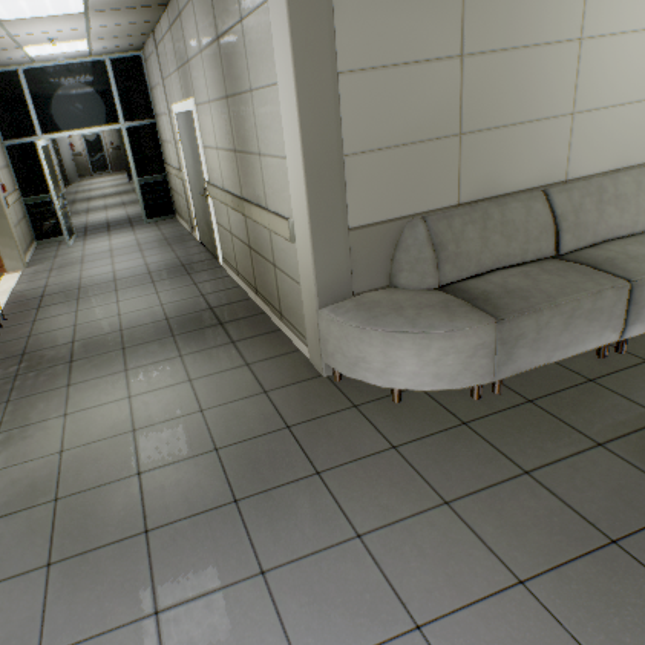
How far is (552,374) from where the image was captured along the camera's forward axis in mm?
3656

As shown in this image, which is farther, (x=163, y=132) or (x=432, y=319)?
(x=163, y=132)

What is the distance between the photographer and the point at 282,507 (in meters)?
2.64

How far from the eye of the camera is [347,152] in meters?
3.33

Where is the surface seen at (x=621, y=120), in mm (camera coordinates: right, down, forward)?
(2323, -1599, 4197)

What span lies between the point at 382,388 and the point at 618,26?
315 cm

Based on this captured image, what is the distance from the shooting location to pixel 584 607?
6.86 feet

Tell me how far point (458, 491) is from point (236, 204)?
3521mm

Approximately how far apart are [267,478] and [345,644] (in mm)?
1038

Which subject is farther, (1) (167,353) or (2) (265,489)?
(1) (167,353)

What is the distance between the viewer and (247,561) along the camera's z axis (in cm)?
234

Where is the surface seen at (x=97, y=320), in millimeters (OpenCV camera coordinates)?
(-2607, -17, 5369)

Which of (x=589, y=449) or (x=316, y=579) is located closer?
(x=316, y=579)

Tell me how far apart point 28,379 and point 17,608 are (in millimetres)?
2571

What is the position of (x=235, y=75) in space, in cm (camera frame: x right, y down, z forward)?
(-77, -212, 415)

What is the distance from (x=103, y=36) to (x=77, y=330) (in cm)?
489

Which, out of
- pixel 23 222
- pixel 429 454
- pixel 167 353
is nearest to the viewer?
pixel 429 454

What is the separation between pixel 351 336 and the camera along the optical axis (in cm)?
335

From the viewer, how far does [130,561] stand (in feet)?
7.74

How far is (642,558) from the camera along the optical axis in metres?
2.29

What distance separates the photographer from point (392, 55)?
3.23m

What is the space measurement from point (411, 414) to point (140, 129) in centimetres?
897

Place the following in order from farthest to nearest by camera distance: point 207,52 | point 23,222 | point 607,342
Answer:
point 23,222
point 207,52
point 607,342
